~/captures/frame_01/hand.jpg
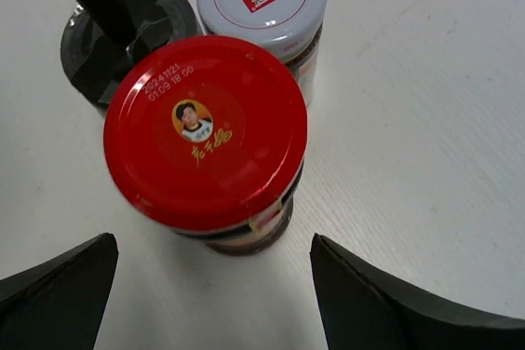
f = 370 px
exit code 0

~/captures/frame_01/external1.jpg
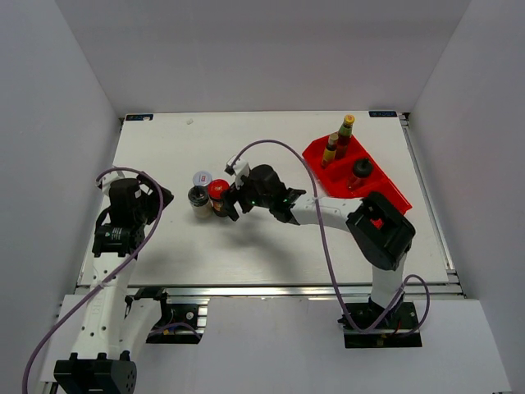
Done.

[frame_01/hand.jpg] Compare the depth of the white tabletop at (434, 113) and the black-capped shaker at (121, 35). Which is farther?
the white tabletop
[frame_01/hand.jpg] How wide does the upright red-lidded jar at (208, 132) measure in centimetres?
approximately 6.4 centimeters
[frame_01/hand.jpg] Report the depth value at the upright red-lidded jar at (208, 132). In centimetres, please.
approximately 11.3 centimeters
